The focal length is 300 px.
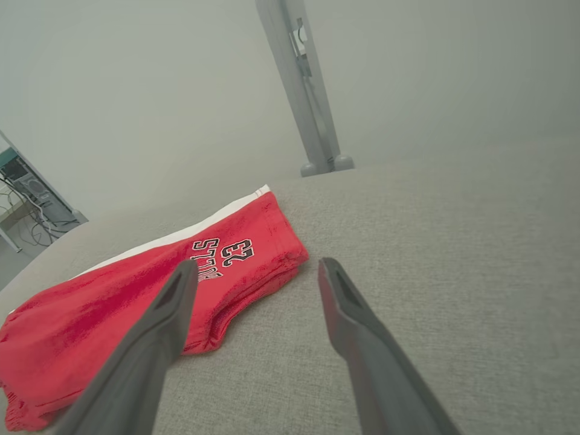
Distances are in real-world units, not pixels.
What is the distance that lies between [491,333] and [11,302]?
1.936 feet

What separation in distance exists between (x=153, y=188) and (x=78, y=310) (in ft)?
2.239

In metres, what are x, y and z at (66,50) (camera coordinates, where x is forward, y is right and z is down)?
(0.594, -0.497, -0.376)

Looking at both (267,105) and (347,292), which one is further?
(267,105)

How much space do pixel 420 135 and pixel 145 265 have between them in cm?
51.5

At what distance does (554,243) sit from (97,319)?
333mm

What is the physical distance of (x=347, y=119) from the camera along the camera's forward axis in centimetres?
58.2

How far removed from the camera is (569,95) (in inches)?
18.27

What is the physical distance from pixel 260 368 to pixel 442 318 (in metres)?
0.115

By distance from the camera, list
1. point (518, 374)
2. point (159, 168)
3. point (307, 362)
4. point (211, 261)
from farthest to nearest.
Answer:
point (159, 168), point (211, 261), point (307, 362), point (518, 374)

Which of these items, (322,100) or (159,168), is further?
(159,168)

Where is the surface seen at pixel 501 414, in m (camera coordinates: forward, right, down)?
(0.142, 0.096, 0.090)

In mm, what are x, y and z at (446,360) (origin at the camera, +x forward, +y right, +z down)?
(166, 82, 76)

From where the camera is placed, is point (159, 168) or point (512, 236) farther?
point (159, 168)

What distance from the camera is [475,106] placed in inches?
20.06

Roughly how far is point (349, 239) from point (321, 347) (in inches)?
3.91

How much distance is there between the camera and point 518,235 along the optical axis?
214mm

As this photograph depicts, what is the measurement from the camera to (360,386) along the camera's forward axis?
0.236 ft

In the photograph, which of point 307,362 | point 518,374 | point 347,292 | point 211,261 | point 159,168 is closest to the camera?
point 347,292

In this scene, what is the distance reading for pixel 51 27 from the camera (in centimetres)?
56.4

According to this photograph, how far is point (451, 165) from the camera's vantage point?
308mm

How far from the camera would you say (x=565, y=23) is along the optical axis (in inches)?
16.07

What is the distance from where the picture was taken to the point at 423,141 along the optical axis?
572 mm
